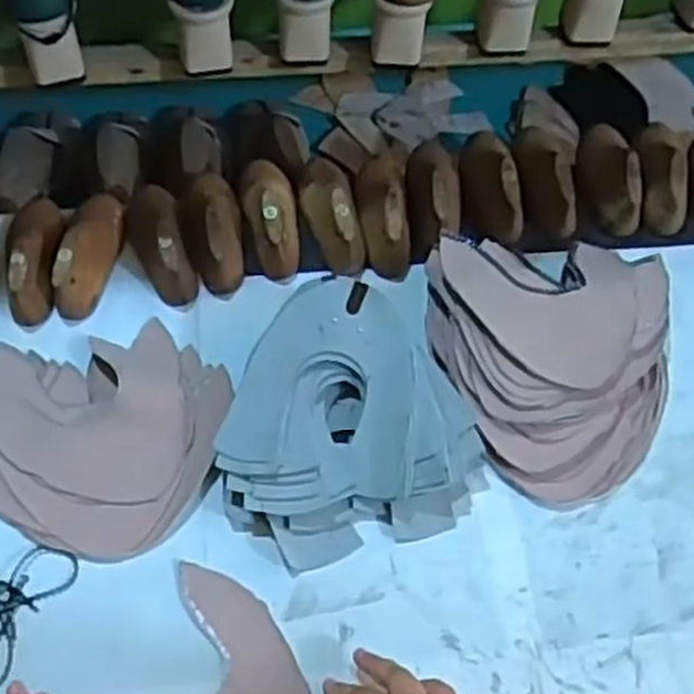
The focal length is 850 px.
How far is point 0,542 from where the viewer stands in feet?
2.162

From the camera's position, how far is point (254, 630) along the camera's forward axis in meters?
0.628

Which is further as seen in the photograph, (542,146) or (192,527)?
(542,146)

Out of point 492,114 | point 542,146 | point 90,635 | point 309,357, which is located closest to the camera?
point 90,635

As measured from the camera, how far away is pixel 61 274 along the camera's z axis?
2.448 ft

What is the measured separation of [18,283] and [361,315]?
0.305m

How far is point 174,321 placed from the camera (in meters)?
0.780

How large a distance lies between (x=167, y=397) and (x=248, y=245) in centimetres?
17.8

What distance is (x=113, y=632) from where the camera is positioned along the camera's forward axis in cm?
62.5

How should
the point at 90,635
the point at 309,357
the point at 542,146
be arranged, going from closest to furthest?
the point at 90,635 < the point at 309,357 < the point at 542,146

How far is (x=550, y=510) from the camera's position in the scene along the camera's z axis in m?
0.690

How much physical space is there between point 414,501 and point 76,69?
0.479 metres

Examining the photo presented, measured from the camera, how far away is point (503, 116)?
3.656ft

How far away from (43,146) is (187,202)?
0.842 ft

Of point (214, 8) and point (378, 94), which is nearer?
point (214, 8)

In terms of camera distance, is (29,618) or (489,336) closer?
(29,618)

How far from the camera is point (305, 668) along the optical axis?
61.5cm

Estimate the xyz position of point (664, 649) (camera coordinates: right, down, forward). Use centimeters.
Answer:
(23.9, 22.8, 63.9)

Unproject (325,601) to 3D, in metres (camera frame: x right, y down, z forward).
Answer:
(-0.017, 0.196, 0.646)

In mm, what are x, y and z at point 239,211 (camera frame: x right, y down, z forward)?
(-104, -130, 820)

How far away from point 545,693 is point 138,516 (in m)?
0.338

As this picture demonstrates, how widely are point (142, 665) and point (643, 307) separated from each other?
0.498m

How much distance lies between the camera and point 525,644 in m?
0.634
